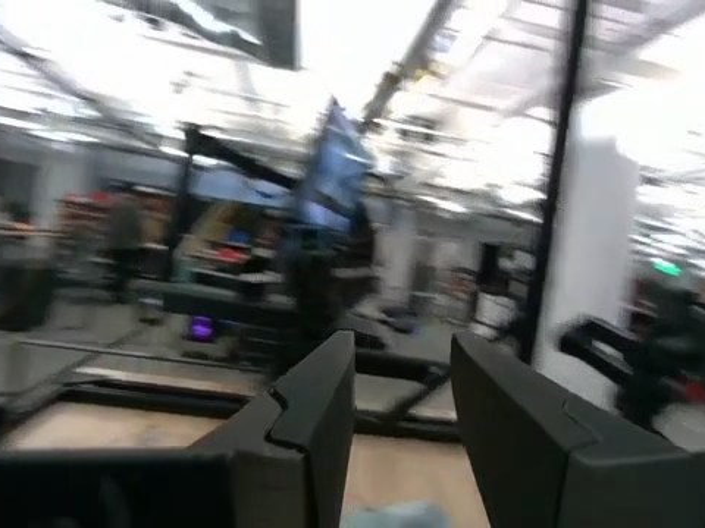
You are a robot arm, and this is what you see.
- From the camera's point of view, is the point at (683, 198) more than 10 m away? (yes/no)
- No.
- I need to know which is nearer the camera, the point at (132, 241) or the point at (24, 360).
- That's the point at (24, 360).
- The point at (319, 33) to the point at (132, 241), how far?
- 2.50 m or so.
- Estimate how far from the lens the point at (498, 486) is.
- Its depth is about 0.08 m.
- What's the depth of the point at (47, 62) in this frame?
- 4.09 m, roughly.
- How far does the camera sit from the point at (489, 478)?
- Its depth is about 0.08 m.
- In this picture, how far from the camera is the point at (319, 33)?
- It's about 3.54 m away.
